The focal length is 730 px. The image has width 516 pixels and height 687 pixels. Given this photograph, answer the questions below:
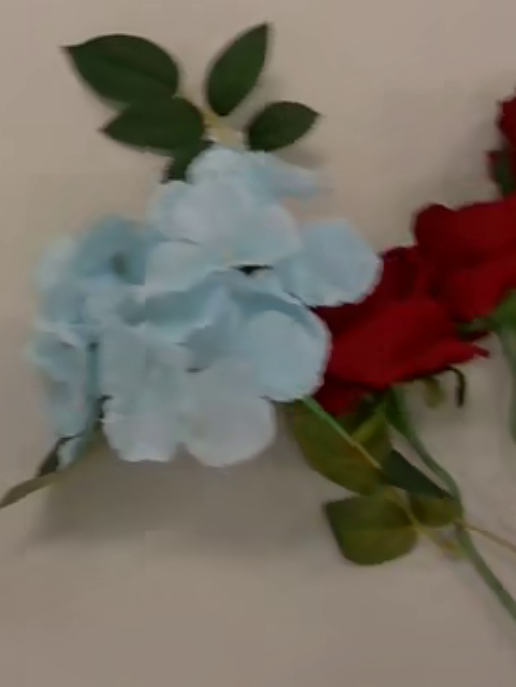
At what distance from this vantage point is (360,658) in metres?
0.34

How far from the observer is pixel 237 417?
0.28 metres

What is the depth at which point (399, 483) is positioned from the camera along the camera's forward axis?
1.124 ft

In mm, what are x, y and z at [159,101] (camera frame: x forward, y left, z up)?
(418, 58, 142)

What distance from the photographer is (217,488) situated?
0.36 metres

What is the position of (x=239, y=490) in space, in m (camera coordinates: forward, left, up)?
(0.360, 0.009, -0.071)

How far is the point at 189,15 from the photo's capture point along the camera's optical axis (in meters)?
0.45

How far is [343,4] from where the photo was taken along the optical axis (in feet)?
1.58

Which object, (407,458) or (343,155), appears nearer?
(407,458)

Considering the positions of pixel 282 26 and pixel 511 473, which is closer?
pixel 511 473

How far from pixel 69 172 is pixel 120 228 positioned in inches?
3.61

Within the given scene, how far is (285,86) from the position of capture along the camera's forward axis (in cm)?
44.8

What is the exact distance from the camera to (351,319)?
0.33m

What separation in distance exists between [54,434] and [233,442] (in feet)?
0.37

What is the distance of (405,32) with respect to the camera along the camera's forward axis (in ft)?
1.59

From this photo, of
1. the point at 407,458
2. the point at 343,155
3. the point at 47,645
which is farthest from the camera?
the point at 343,155

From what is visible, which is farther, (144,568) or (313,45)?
(313,45)

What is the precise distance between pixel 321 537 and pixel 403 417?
0.07 meters

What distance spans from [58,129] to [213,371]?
0.21 m

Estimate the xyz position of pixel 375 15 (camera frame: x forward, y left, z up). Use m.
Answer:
(0.484, -0.080, 0.223)

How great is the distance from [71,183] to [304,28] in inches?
7.55

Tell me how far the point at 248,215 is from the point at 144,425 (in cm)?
8.9

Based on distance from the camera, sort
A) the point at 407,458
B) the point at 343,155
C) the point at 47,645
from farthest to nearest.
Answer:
the point at 343,155, the point at 407,458, the point at 47,645
